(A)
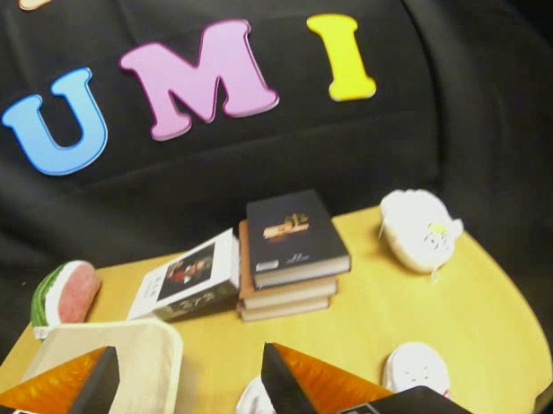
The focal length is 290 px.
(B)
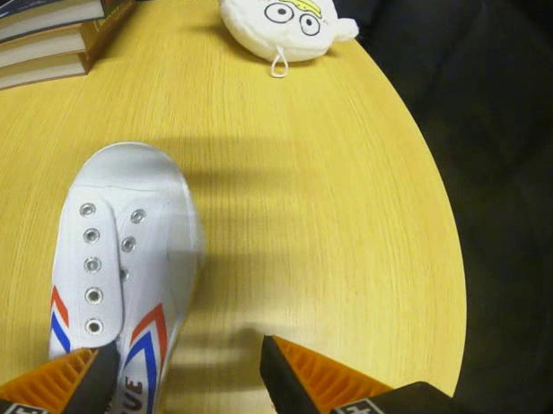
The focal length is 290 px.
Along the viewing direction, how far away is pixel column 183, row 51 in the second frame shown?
298 millimeters

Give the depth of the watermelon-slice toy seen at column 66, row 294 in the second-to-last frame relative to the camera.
516 millimeters

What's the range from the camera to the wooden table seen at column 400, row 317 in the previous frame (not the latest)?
457 millimeters

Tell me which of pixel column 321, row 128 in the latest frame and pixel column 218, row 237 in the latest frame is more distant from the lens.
pixel column 321, row 128 in the latest frame

